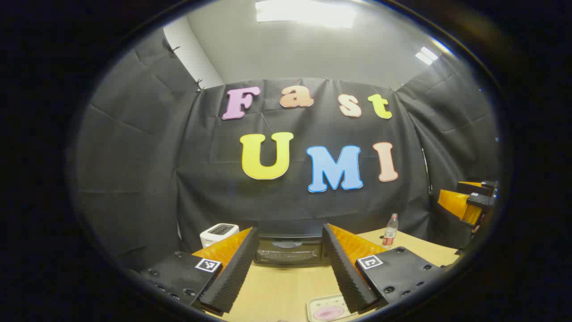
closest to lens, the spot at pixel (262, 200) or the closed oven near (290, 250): The closed oven near (290, 250)
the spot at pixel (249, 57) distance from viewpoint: 174.8 cm
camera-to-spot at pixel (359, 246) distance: 8.7 cm
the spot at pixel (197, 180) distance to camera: 84.5 cm
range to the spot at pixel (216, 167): 87.9 cm
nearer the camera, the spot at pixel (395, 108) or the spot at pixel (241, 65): The spot at pixel (395, 108)
